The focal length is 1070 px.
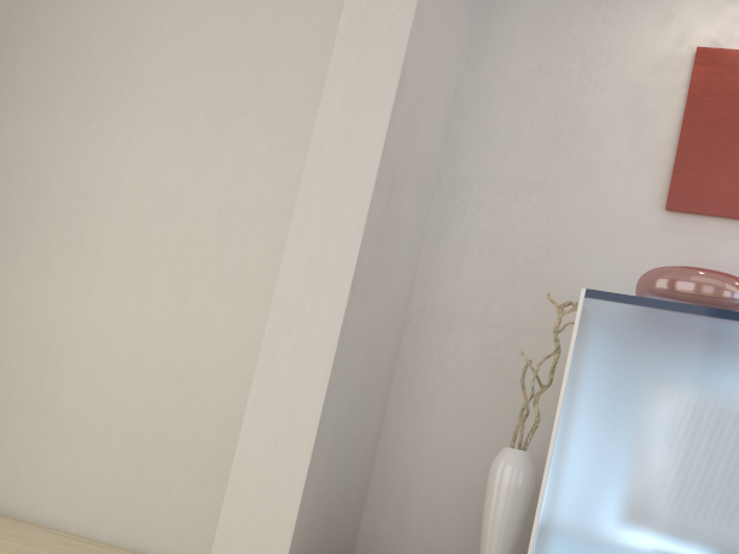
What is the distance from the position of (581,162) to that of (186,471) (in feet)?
8.22

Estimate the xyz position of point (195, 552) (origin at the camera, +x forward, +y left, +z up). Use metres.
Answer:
(5.36, 0.87, -1.38)

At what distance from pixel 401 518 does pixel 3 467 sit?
232 centimetres

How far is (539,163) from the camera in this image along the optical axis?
5.15 meters

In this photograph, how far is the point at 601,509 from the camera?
3999mm

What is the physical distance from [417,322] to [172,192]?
1.63 metres

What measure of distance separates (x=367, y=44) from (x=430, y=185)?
782 mm

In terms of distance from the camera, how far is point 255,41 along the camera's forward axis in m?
5.95

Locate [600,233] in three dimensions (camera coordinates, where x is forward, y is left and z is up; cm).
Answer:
(496, -108, 20)

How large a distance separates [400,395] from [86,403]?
1.79 m

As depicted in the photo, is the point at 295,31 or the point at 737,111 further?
the point at 295,31

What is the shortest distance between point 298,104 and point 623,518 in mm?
2881

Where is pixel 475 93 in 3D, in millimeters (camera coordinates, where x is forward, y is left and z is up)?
(5370, -530, 915)

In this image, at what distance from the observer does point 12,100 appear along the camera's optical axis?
21.3 ft

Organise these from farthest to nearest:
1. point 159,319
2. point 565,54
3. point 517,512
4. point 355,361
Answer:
point 159,319 → point 565,54 → point 355,361 → point 517,512

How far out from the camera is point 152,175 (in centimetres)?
599

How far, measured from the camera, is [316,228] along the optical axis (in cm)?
470

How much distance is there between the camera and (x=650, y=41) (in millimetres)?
5094

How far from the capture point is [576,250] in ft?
16.3

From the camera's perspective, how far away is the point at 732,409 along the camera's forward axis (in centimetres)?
391

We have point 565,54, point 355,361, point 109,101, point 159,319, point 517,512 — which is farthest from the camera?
point 109,101

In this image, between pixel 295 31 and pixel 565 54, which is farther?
pixel 295 31

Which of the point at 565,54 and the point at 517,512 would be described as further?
the point at 565,54
